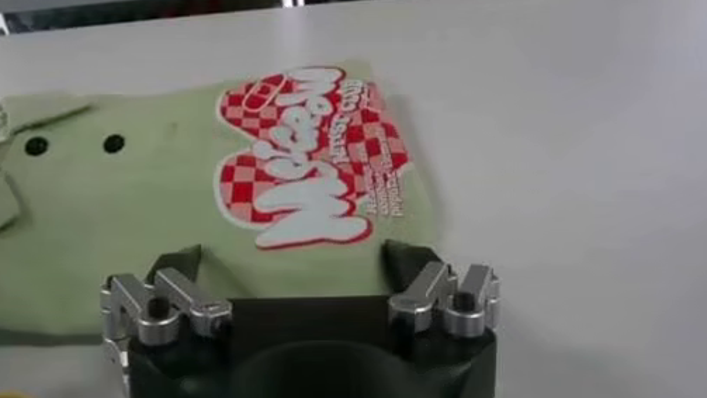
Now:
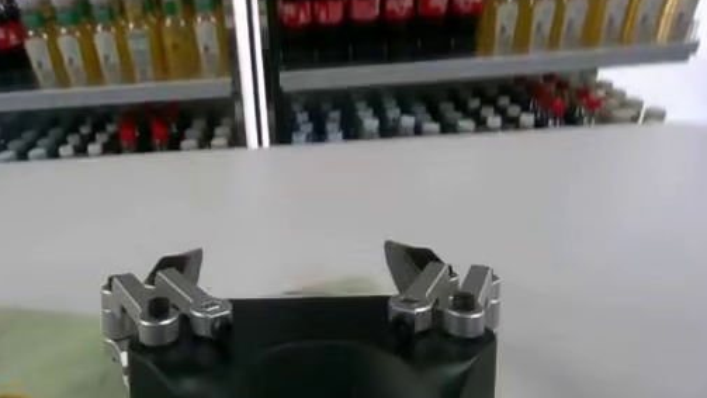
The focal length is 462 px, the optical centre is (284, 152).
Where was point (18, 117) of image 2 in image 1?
[76, 14]
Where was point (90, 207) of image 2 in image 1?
[159, 50]
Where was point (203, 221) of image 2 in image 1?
[250, 54]
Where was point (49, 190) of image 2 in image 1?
[124, 41]
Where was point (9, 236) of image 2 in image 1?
[100, 69]
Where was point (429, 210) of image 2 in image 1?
[438, 40]
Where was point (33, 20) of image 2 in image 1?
out of view
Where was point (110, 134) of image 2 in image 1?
hidden
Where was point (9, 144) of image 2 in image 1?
hidden
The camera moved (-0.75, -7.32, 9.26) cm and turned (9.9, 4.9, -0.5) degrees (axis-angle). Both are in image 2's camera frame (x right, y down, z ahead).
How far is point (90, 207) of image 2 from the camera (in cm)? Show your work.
Match in image 1: (159, 50)
Lens distortion: small
Without the rotation = (159, 50) rotated by (-9.9, -4.9, 0.5) degrees = (119, 129)
Shift in y = 129 - 207 = -78 px
Pixels from centre = 129 - 152 = -23 px
Depth = (focal length * move down - pixels from centre * move ahead) / shift = (462 * (-7.32) - (-23) * 9.26) / (-78) = (-3381.84 - (-212.98)) / (-78) = -3168.86 / (-78) = 40.6 cm
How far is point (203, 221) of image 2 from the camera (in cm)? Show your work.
Match in image 1: (250, 54)
Lens distortion: small
Without the rotation = (250, 54) rotated by (-9.9, -4.9, 0.5) degrees = (211, 134)
Shift in y = 134 - 221 = -87 px
Pixels from centre = 134 - 152 = -18 px
Depth = (focal length * move down - pixels from centre * move ahead) / shift = (462 * (-7.32) - (-18) * 9.26) / (-87) = (-3381.84 - (-166.68)) / (-87) = -3215.16 / (-87) = 37.0 cm
